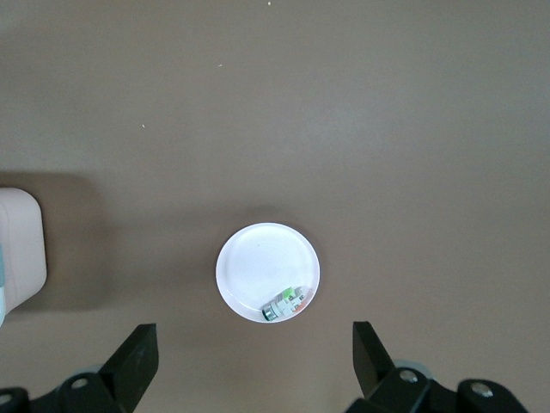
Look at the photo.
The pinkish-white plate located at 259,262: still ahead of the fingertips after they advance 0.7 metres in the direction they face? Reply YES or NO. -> NO
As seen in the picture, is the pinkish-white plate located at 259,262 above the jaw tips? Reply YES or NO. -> YES
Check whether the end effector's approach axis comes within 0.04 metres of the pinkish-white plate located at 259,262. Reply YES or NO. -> NO
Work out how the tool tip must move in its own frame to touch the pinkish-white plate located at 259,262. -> 0.017 metres to the left, 0.090 metres down, 0.430 metres forward
